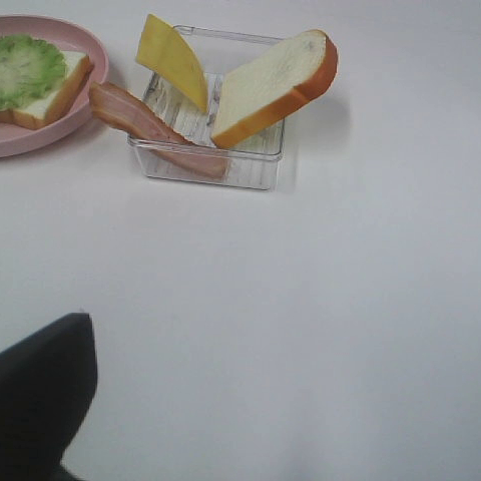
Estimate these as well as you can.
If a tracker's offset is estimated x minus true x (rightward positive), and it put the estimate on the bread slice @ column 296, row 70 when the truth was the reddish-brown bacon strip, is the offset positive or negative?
Positive
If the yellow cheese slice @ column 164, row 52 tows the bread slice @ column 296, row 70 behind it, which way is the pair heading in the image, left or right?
Left
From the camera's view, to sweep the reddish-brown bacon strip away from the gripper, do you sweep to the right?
No
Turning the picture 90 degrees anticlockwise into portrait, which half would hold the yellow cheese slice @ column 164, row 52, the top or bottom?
Bottom
